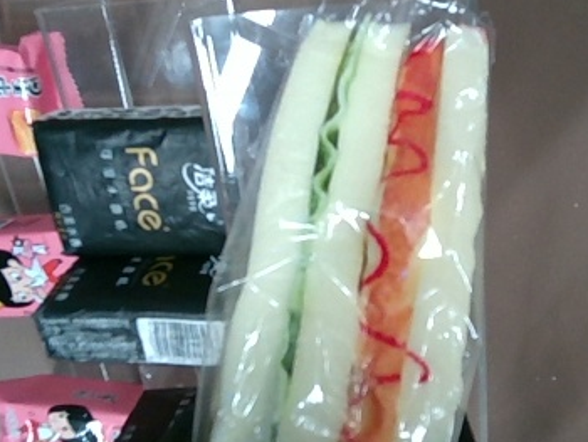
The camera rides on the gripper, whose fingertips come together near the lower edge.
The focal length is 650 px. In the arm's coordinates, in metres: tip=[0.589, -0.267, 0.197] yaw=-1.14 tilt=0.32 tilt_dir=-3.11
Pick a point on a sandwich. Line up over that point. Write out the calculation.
Sandwich: pixel (362, 311)
Where the gripper would land: (328, 433)
Offset right in the picture ≈ 0.009 m
Offset up in the picture ≈ 0.036 m
Picture right, in the arm's axes = (cos(yaw), sin(yaw)) = (cos(-1.14), sin(-1.14)) = (0.418, -0.909)
Picture up, in the arm's axes = (-sin(yaw), cos(yaw)) = (0.909, 0.418)
Move = offset right · picture right + offset up · picture up = 0.009 · (0.418, -0.909) + 0.036 · (0.909, 0.418) = (0.036, 0.007) m
Target = tip + move = (0.589, -0.267) + (0.036, 0.007) = (0.625, -0.260) m
Length of the move = √(0.036² + 0.007²) = 0.037 m
Lined up already (within 0.02 m)? 0.037 ≥ 0.02, so no
